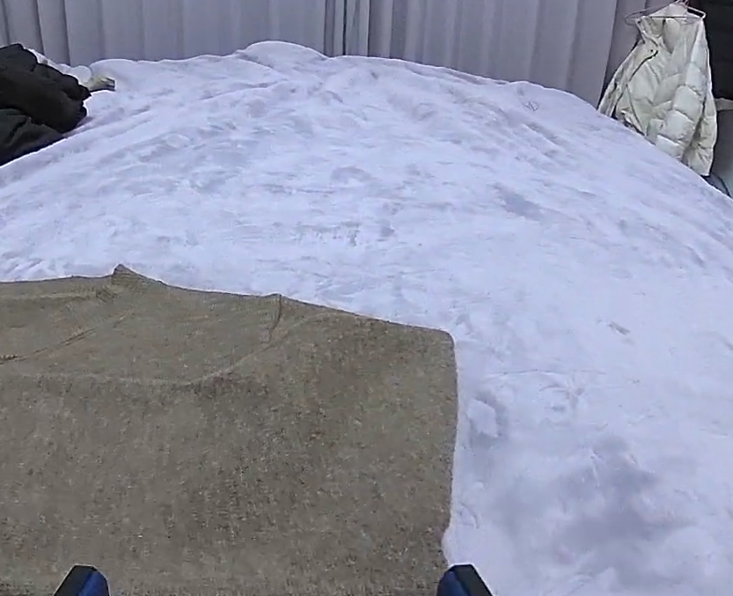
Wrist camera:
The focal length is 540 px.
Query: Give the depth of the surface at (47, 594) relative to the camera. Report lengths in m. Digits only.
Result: 0.122
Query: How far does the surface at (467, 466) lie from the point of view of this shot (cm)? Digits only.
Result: 20.7
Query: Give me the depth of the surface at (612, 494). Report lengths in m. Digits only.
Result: 0.197
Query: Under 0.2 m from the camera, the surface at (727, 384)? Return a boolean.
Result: false
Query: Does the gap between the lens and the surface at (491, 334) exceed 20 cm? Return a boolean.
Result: true
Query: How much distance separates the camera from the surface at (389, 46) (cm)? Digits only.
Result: 168.1
